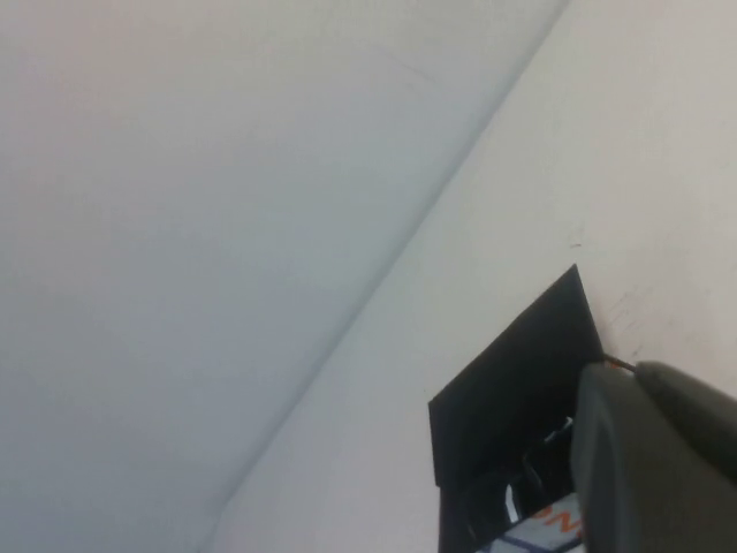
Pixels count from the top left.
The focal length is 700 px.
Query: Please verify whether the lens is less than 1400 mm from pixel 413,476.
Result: Yes
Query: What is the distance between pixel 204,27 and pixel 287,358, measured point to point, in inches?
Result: About 17.9 in
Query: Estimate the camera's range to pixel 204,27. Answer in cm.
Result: About 73.1 cm
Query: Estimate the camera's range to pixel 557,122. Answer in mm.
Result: About 634 mm
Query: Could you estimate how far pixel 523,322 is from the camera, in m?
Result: About 0.446 m
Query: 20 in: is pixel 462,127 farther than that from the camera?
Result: Yes
